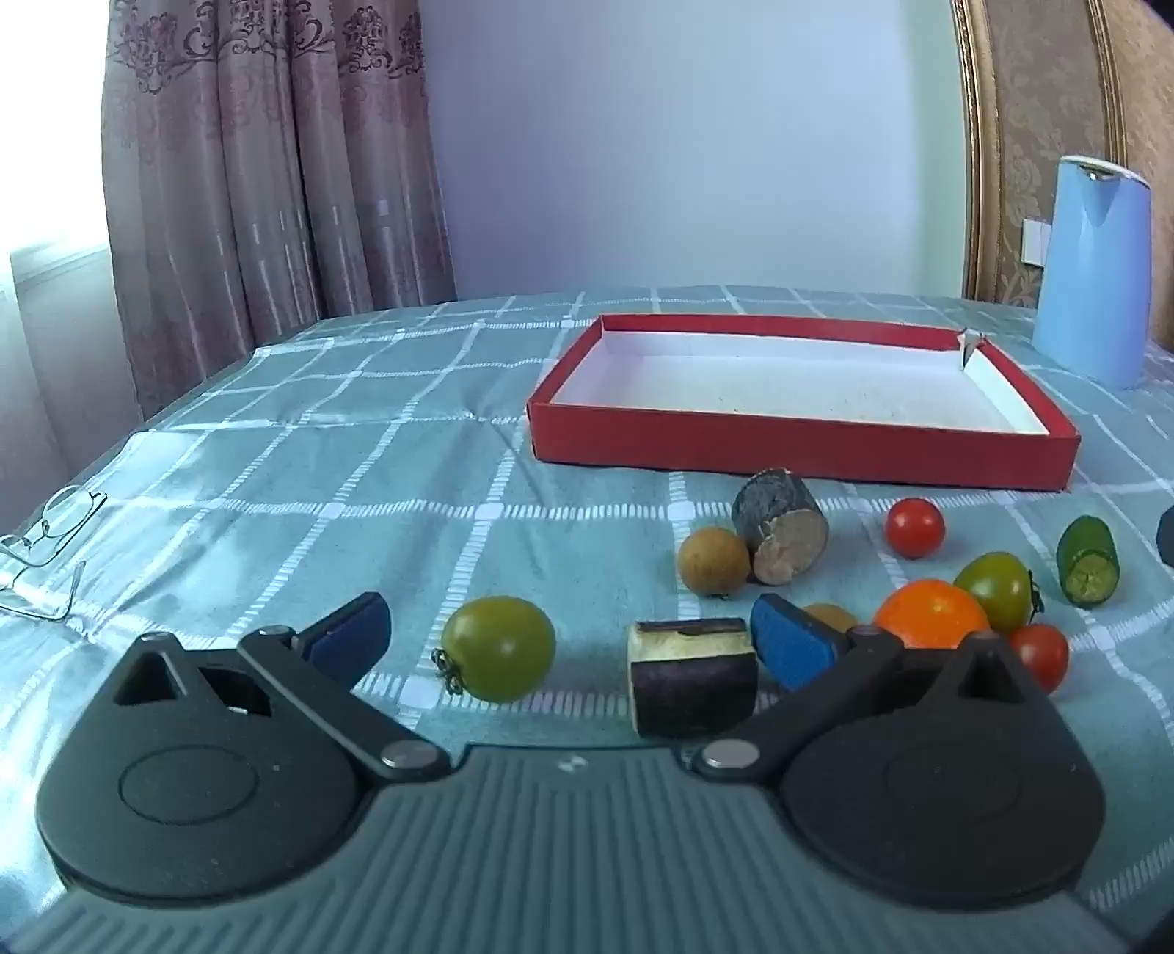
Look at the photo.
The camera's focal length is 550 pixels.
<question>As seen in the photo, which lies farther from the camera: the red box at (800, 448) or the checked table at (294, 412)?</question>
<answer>checked table</answer>
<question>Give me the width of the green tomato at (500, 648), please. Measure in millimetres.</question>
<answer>35</answer>
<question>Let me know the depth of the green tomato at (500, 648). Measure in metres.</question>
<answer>0.155</answer>
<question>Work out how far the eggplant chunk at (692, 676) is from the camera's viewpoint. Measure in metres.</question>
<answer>0.130</answer>
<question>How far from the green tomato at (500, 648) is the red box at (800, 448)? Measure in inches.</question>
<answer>6.9</answer>
